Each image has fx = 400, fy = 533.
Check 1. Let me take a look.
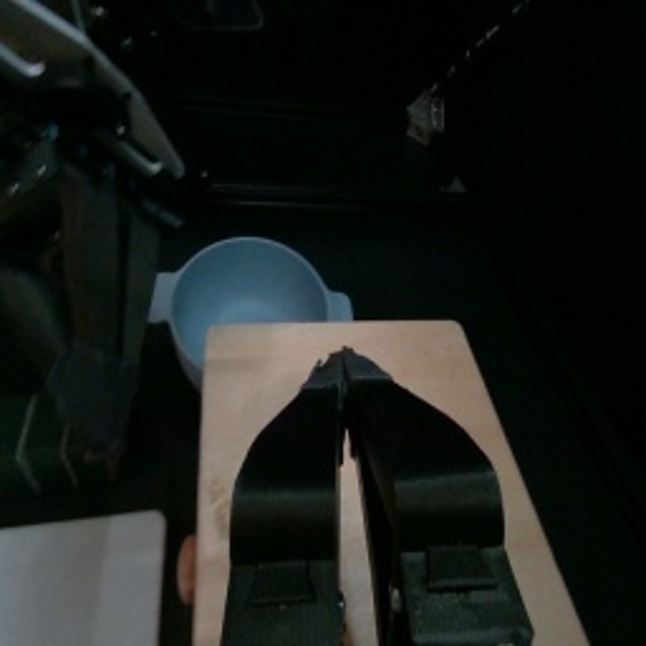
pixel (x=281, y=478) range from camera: 7.6 cm
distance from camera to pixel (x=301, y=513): 7.2 cm
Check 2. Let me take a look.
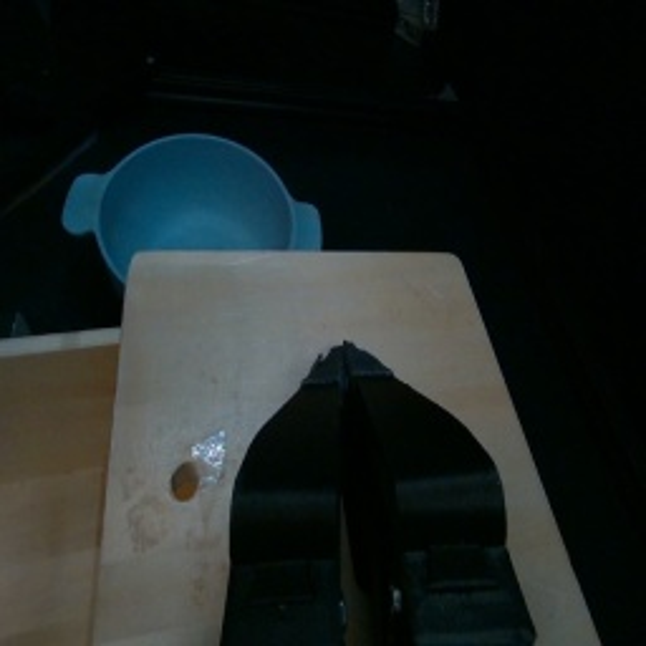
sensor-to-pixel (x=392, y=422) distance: 9.2 cm
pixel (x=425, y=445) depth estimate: 8.3 cm
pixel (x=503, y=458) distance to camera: 13.8 cm
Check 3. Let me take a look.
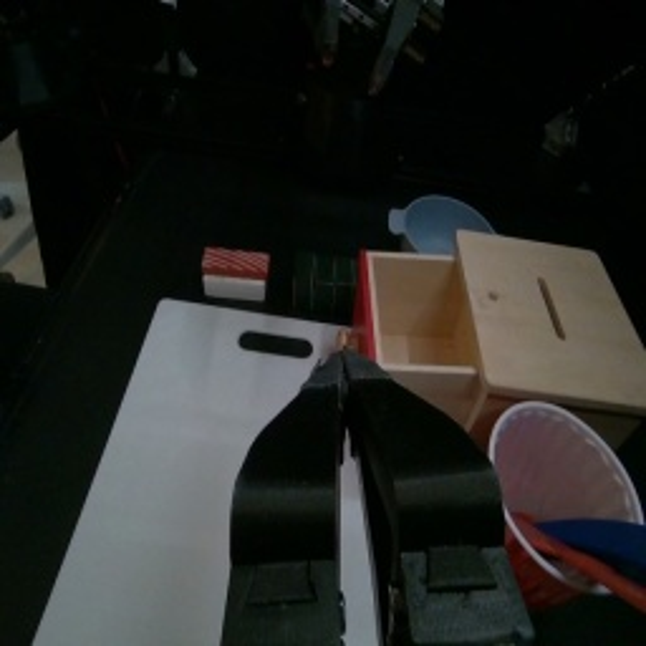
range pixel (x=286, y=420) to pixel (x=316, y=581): 3.1 cm
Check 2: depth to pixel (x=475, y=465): 7.6 cm
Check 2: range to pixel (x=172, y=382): 12.6 cm
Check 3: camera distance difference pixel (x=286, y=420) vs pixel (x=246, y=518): 2.3 cm
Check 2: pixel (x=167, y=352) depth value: 13.0 cm
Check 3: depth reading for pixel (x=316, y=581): 7.0 cm
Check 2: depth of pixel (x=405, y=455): 8.1 cm
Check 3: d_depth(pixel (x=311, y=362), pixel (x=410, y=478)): 33.6 cm
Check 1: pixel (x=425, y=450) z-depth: 8.1 cm
